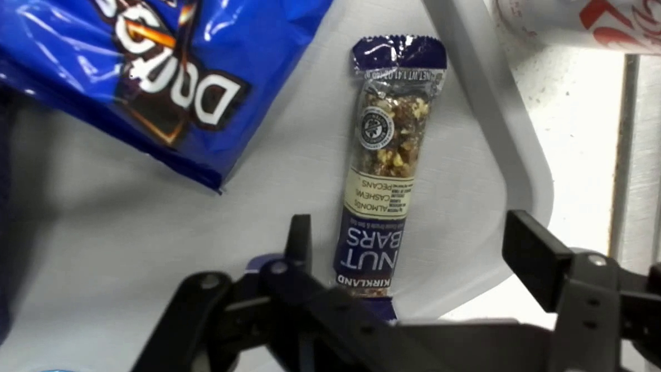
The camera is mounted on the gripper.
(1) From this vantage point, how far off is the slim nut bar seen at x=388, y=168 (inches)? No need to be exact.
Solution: Approx. 8 inches
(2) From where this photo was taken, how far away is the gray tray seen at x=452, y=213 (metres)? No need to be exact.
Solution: Approx. 0.24 metres
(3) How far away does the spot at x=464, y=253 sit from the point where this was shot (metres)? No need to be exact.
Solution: Approx. 0.25 metres
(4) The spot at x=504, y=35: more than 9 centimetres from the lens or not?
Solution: Yes
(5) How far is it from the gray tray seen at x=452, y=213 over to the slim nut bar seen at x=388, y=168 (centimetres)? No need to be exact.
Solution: Approx. 6 centimetres
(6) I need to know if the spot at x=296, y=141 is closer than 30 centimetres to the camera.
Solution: Yes
